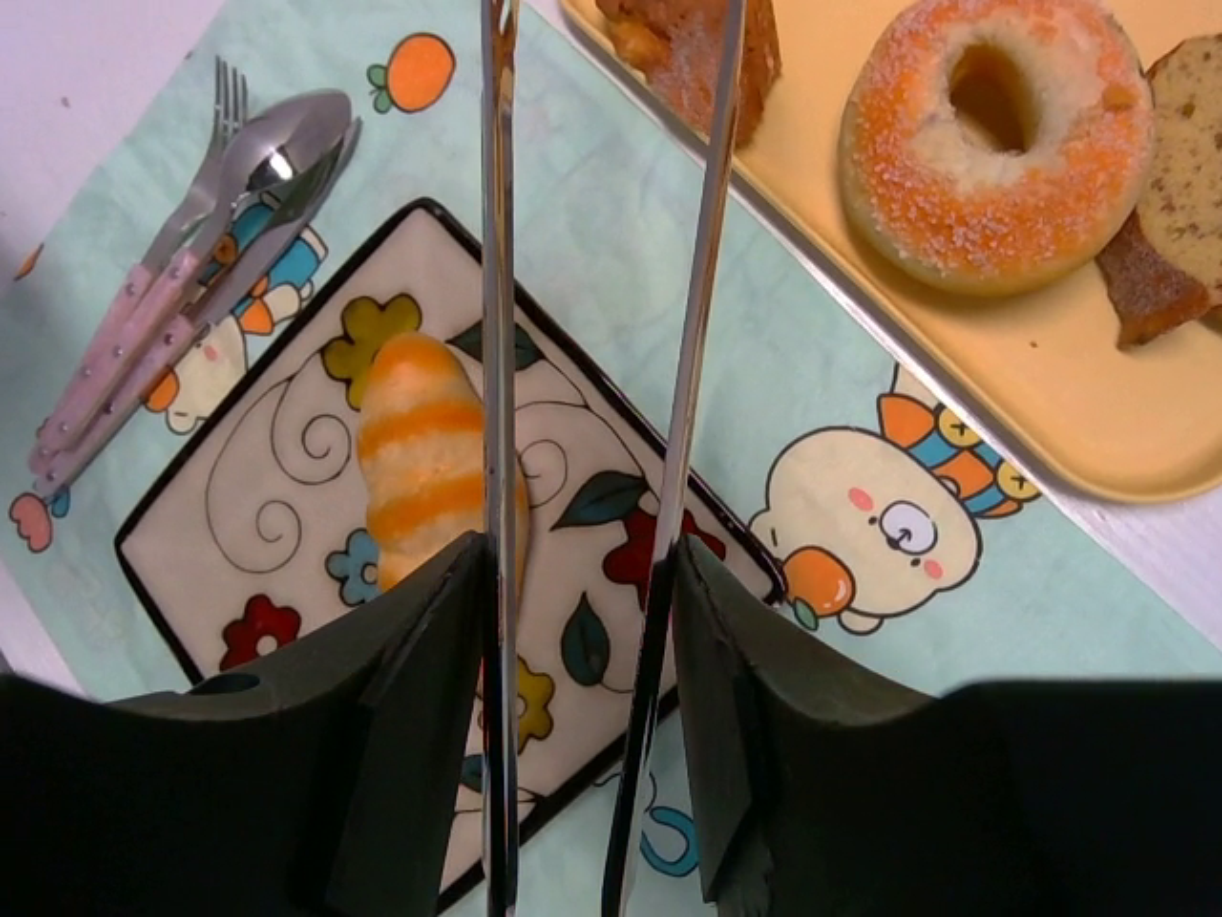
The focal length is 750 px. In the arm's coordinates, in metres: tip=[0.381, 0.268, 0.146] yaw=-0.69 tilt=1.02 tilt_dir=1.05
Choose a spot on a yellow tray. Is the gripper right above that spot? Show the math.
Yellow tray: pixel (1127, 425)
Spot straight below the gripper: (690, 552)
Offset right in the picture: about 0.140 m
Offset up in the picture: about 0.041 m
Picture right, in the arm's axes = (cos(yaw), sin(yaw)) = (cos(-0.69), sin(-0.69)) = (0.771, -0.637)
Picture up, in the arm's axes = (-sin(yaw), cos(yaw)) = (0.637, 0.771)
Move = offset right * picture right + offset up * picture up = 0.140 * (0.771, -0.637) + 0.041 * (0.637, 0.771) = (0.134, -0.058) m
Goal = tip + move = (0.381, 0.268) + (0.134, -0.058) = (0.515, 0.210) m
Distance to move = sqrt(0.134^2 + (-0.058)^2) = 0.146 m
Lined up (within 0.02 m)? 0.146 >= 0.02, so no
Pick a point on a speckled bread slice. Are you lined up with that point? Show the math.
Speckled bread slice: pixel (1159, 266)
Spot straight below the gripper: (690, 552)
Offset right in the picture: about 0.142 m
Offset up in the picture: about 0.082 m
Picture right, in the arm's axes = (cos(yaw), sin(yaw)) = (cos(-0.69), sin(-0.69)) = (0.771, -0.637)
Picture up, in the arm's axes = (-sin(yaw), cos(yaw)) = (0.637, 0.771)
Move = offset right * picture right + offset up * picture up = 0.142 * (0.771, -0.637) + 0.082 * (0.637, 0.771) = (0.162, -0.027) m
Goal = tip + move = (0.381, 0.268) + (0.162, -0.027) = (0.543, 0.241) m
Distance to move = sqrt(0.162^2 + (-0.027)^2) = 0.164 m
Lined up (within 0.02 m)? 0.164 >= 0.02, so no
